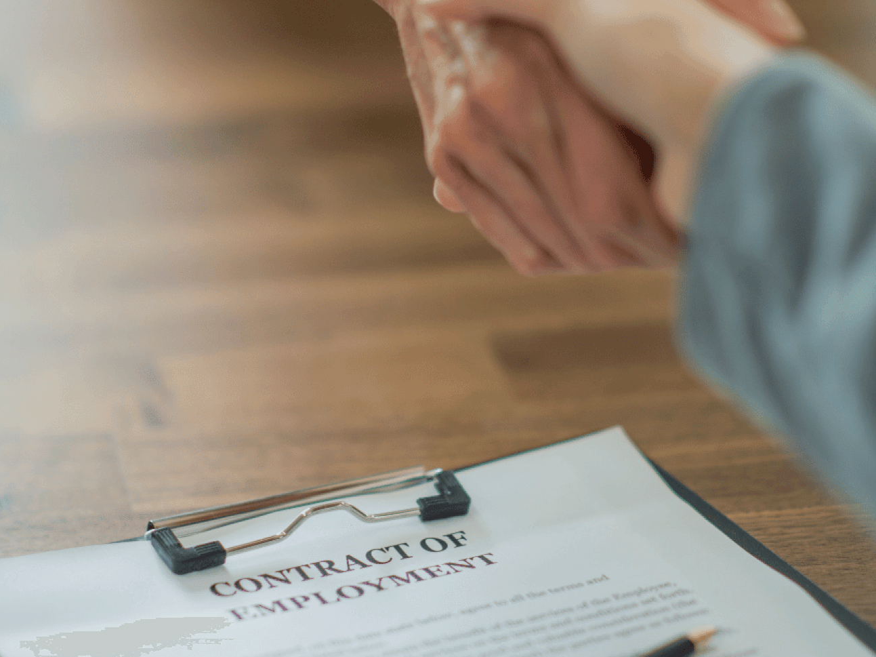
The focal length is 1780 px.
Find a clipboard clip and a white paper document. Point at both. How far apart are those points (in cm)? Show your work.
Clipboard clip: pixel (263, 506), depth: about 54.2 cm
White paper document: pixel (429, 597), depth: about 49.8 cm
Offset across the image: about 5.6 cm
Depth offset = 54.2 - 49.8 = 4.4 cm
Total distance = sqrt(offset across the image^2 + depth offset^2) = sqrt(5.6^2 + 4.4^2) = 7.1 cm
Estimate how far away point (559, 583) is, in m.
0.507
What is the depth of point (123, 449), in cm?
61.3
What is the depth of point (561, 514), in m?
0.541
